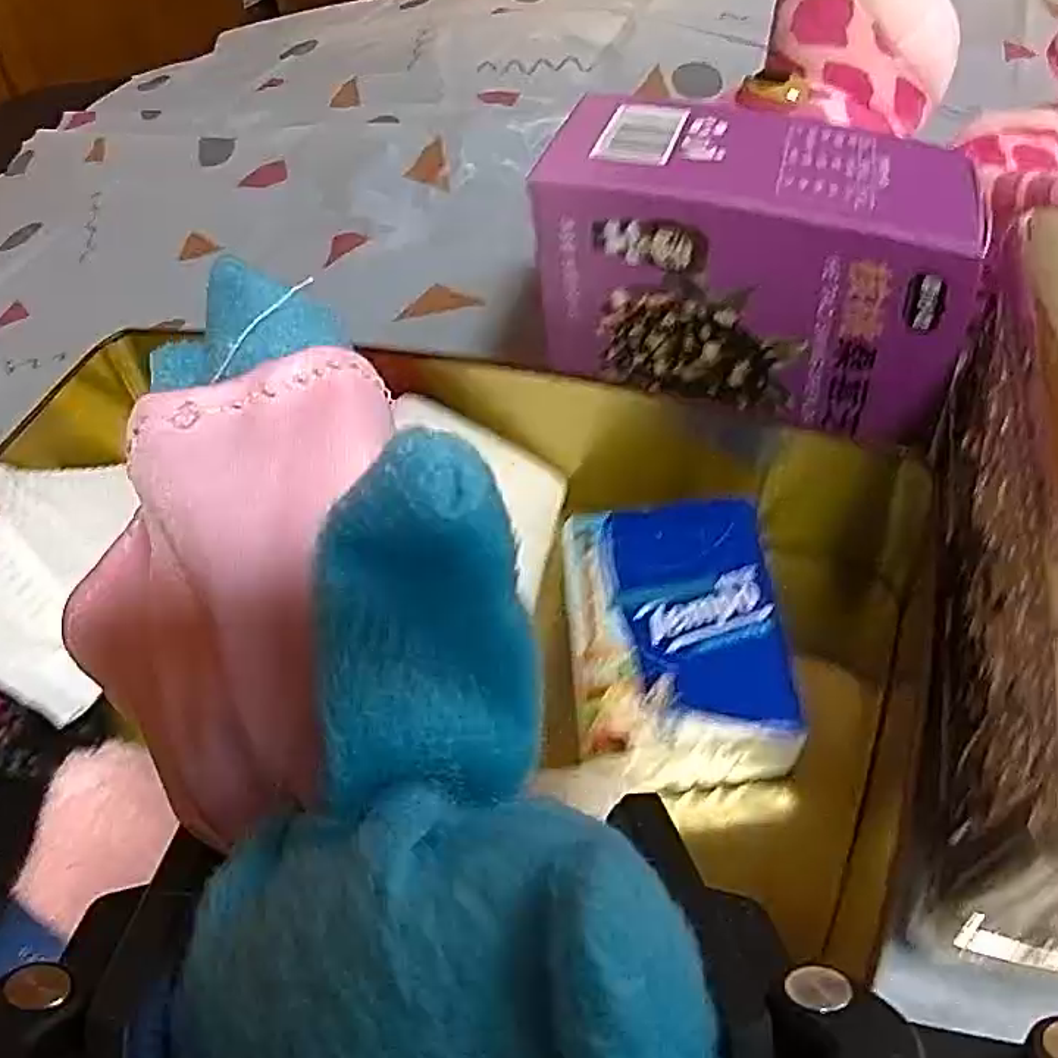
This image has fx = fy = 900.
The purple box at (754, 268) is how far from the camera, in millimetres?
205 millimetres
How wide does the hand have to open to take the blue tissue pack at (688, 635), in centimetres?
5 centimetres
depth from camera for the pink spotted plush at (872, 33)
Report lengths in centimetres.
24 centimetres
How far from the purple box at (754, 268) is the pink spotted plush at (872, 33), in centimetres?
13 centimetres
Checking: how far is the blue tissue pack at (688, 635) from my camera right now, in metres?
0.21 metres
